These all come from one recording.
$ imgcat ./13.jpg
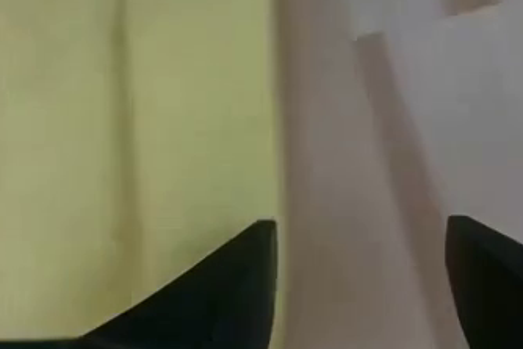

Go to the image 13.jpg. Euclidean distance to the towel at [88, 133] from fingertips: 82 mm
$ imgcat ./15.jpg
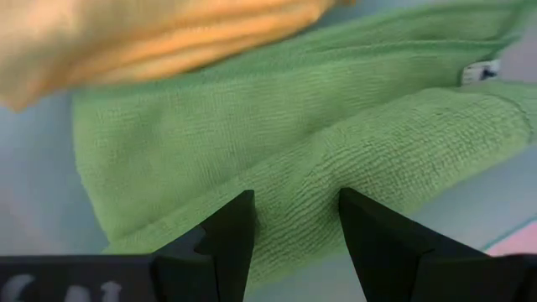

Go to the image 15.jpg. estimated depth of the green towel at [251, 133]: 136 mm
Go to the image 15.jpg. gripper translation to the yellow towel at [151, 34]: Left 63 mm / up 64 mm / forward 34 mm
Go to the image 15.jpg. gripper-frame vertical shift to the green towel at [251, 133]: Up 18 mm
